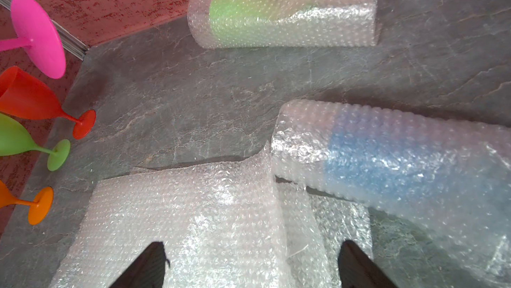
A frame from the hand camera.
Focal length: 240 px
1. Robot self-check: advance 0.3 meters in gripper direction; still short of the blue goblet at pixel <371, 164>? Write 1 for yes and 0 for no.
0
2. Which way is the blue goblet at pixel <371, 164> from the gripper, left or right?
right
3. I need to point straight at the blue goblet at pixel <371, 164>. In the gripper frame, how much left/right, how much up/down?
0.109 meters to the right; 0.037 meters down
